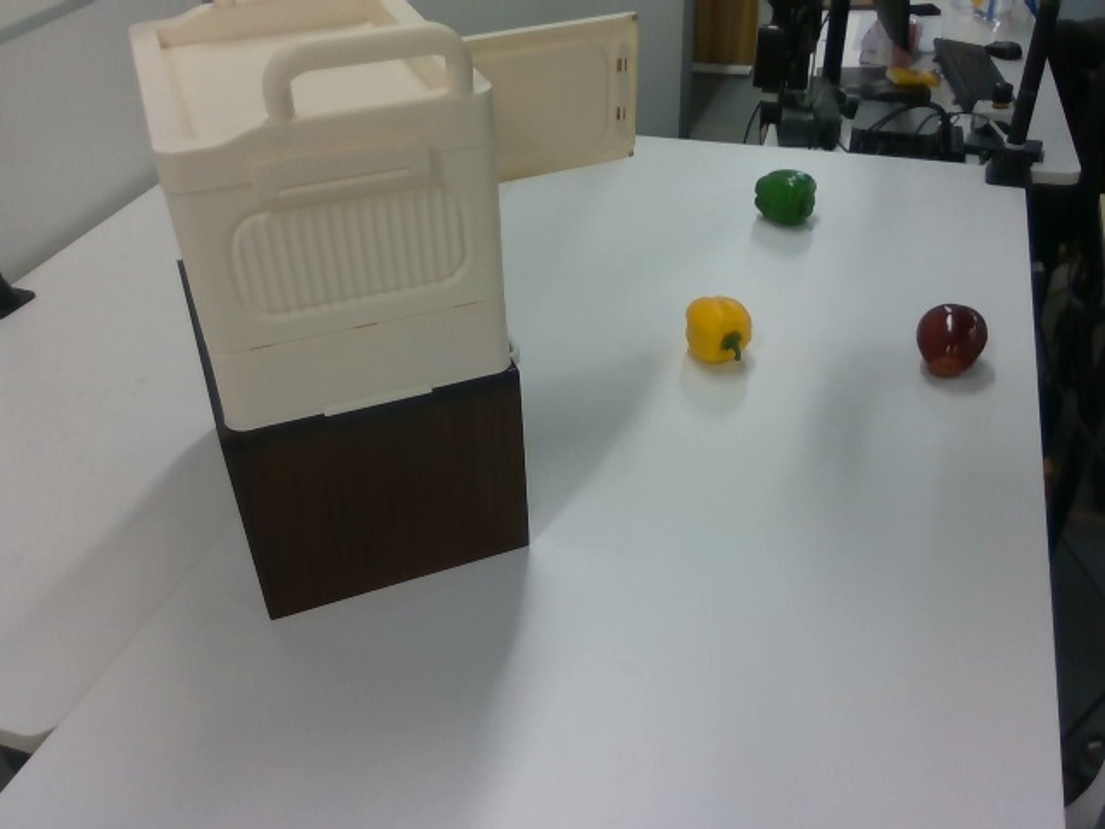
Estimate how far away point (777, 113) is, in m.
1.10
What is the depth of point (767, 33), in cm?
103.4
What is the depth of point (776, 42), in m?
1.03
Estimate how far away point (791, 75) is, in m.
1.16
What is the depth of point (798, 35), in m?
1.06
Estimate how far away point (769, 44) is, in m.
1.04
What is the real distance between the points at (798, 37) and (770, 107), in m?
0.07
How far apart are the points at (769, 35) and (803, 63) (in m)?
0.13
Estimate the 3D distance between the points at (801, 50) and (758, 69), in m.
0.12
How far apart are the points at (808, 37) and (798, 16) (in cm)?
4.8
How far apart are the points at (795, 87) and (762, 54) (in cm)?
13.8
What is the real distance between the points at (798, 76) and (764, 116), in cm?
10.0
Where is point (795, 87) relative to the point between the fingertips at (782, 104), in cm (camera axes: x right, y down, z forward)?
2.0, -2.8, 2.8
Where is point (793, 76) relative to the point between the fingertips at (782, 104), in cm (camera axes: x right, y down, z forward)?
1.6, -3.7, 2.2
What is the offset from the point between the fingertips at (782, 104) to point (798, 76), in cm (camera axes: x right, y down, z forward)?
2.1, -3.6, 2.0
